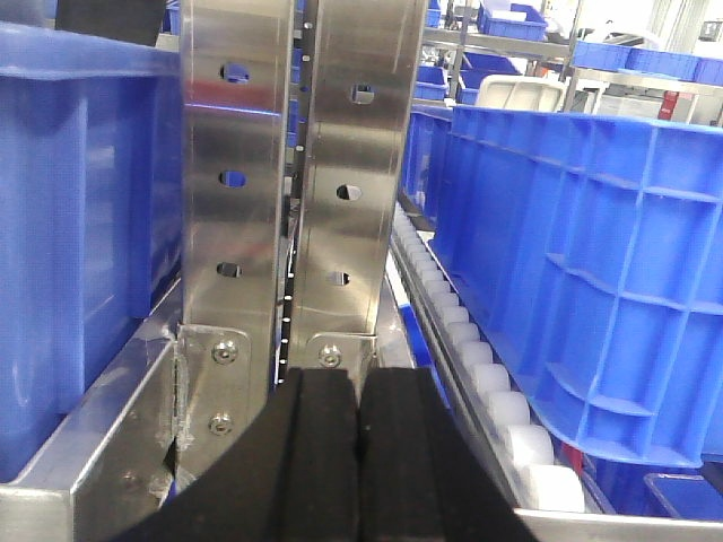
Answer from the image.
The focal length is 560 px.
The picture puts the spot at (27, 333) at a depth of 215mm.
From the viewpoint of this photo, the blue crate seen at (588, 260) is 283mm away.
The depth of the spot at (649, 155) is 239mm.
The camera sees the spot at (656, 282) at a depth of 254mm.
The real-world distance between the blue crate seen at (588, 260) and the spot at (642, 143) is approximately 65mm.
Depth-wise, of the spot at (539, 264) and the spot at (194, 75), the nearer is the spot at (194, 75).
The depth at the spot at (642, 143) is 244mm.
